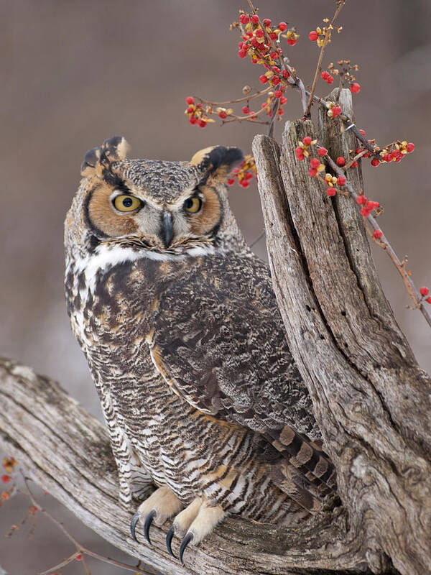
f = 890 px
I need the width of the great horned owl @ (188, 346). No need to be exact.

186 mm.

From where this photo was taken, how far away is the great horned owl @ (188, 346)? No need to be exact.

811 mm.

